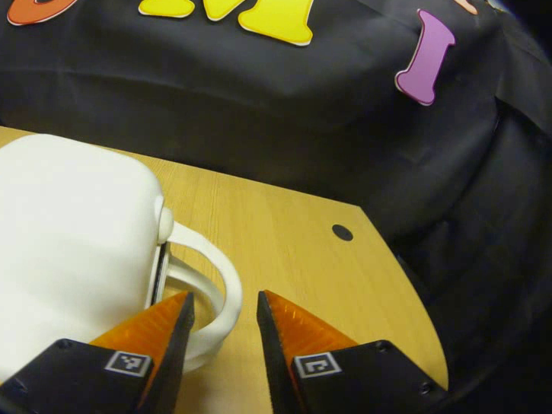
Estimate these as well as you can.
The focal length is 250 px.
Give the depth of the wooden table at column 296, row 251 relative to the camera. It's roughly 432 mm from the lens.
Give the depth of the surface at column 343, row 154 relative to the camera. It's roughly 580 mm from the lens.
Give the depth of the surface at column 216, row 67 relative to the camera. It's roughly 387 mm from the lens.
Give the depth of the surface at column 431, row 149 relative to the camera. It's roughly 605 mm from the lens.
